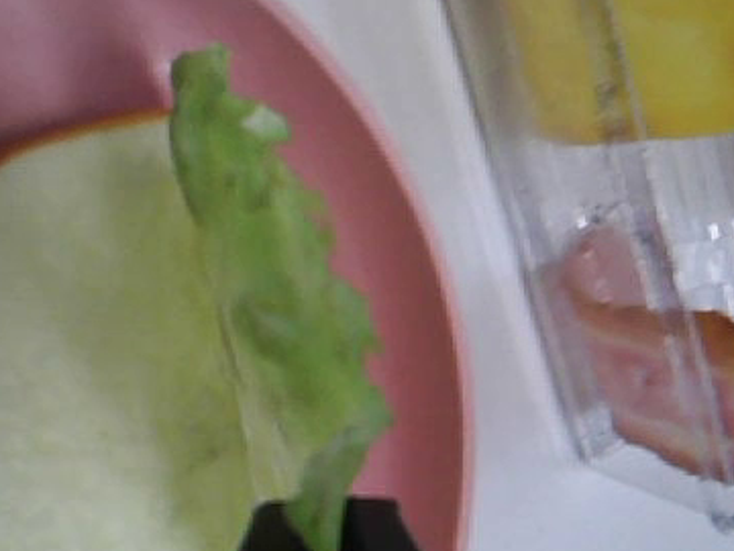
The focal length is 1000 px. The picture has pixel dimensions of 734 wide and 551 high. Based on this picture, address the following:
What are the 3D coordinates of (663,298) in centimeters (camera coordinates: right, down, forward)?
(6.7, 0.5, 23.2)

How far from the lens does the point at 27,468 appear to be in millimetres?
164

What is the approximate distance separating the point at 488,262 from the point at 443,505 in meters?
0.073

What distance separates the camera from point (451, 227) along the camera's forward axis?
256 mm

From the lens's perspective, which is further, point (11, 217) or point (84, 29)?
point (84, 29)

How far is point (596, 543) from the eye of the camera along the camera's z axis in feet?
0.950

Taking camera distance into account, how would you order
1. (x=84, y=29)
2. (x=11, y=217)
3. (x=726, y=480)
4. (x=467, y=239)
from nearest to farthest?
1. (x=11, y=217)
2. (x=84, y=29)
3. (x=726, y=480)
4. (x=467, y=239)

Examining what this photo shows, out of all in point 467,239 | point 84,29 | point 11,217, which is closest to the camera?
point 11,217

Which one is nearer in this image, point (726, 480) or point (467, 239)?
point (726, 480)

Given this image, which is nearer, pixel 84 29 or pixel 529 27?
pixel 84 29

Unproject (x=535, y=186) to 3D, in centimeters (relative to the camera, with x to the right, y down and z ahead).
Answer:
(4.3, -2.2, 26.0)

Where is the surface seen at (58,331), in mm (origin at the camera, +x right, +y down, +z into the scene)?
(-51, 9, 165)

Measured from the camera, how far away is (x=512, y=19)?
240 millimetres

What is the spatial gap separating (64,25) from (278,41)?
0.127ft

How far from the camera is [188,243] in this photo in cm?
17.9

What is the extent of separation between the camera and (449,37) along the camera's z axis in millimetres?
253

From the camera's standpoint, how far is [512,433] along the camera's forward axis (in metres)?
0.269

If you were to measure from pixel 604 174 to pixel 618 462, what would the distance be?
0.086 metres

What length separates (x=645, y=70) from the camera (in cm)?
21.0

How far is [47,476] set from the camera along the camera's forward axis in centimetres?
16.6

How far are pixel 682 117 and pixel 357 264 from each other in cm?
7.2

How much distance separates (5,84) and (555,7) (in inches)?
4.63

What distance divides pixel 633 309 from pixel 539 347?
38 mm
